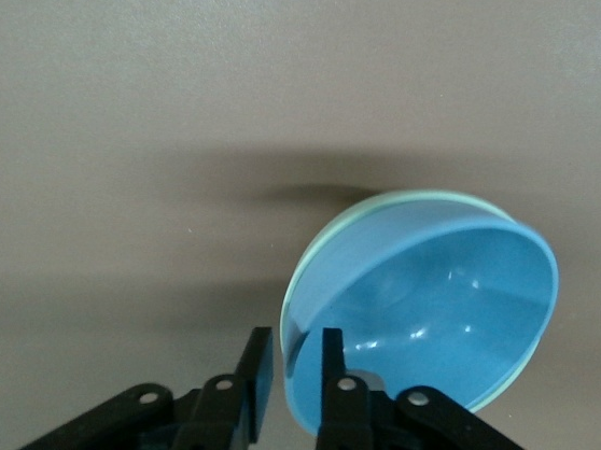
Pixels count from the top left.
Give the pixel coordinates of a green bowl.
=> x=330, y=236
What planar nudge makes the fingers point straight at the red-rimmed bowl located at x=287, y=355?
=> I can't spot any red-rimmed bowl.
